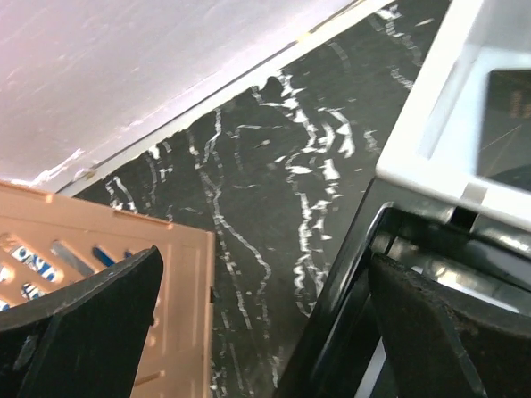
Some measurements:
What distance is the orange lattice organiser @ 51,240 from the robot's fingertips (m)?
I estimate 0.086 metres.
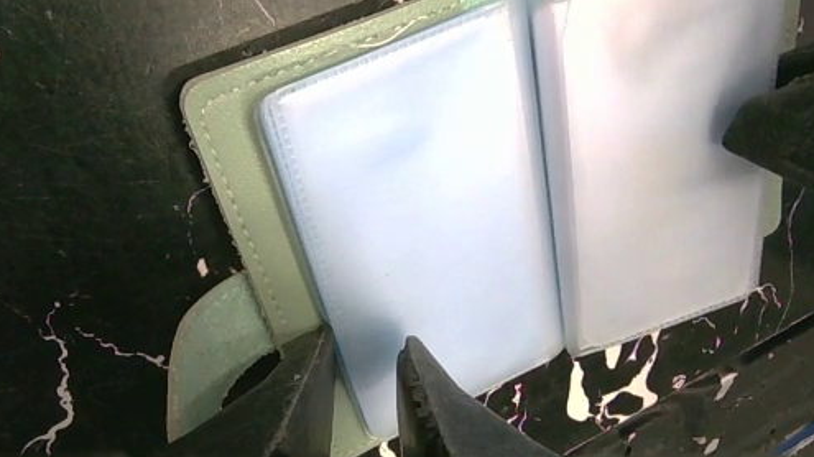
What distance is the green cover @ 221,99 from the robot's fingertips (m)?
I estimate 0.064 metres.
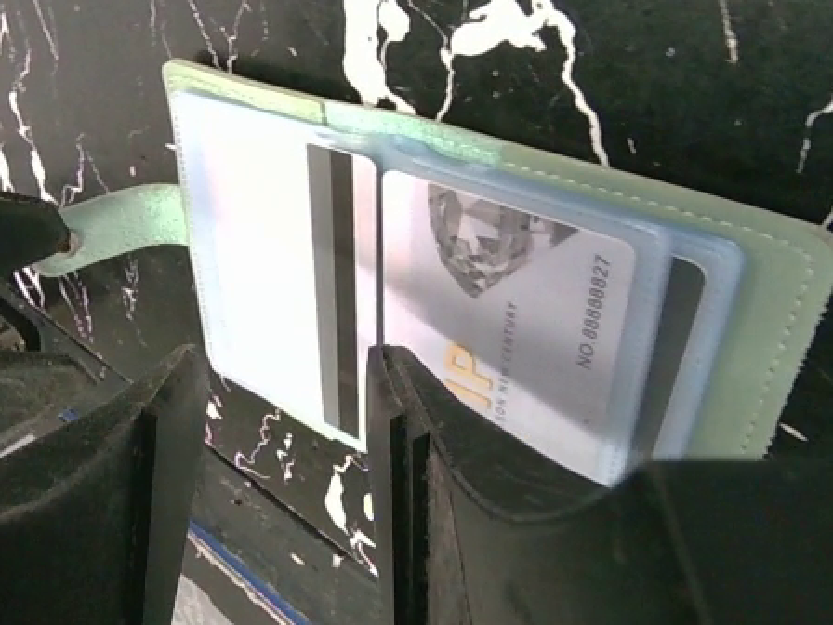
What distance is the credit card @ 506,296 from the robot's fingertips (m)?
I estimate 0.046 metres.
